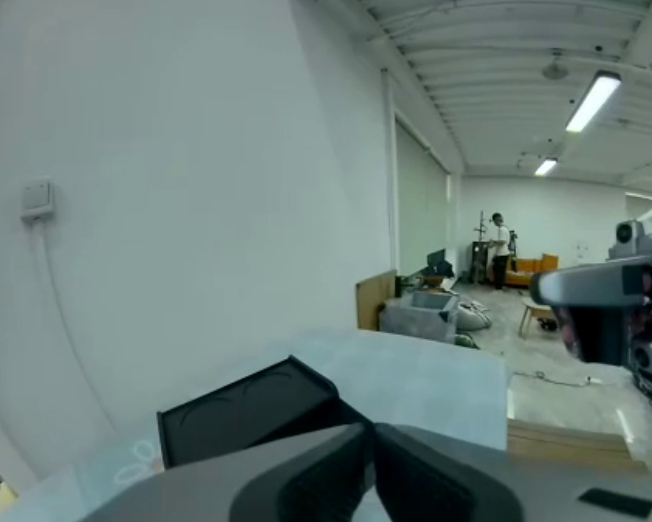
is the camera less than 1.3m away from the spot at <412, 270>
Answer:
nope
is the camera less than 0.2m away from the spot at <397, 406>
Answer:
nope
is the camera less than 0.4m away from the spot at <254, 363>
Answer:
nope
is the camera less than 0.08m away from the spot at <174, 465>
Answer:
nope
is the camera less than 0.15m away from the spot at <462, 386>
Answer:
nope
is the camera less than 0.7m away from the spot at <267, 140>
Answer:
nope
